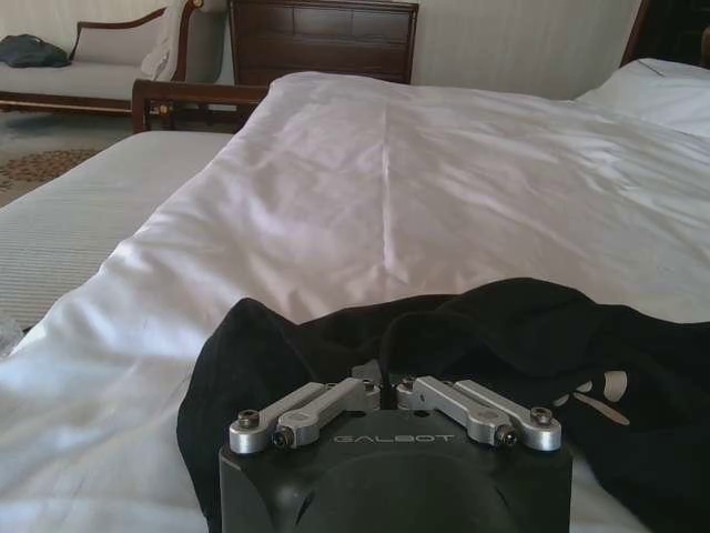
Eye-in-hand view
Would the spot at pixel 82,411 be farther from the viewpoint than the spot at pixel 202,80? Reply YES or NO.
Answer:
NO.
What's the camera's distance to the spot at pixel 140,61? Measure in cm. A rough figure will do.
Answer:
306
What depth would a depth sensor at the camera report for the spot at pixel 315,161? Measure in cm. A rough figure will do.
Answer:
73
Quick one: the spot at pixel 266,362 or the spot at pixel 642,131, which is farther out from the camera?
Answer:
spot at pixel 642,131
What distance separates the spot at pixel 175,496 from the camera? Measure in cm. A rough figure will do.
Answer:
22
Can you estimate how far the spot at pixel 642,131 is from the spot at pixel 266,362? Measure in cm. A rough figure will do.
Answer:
114
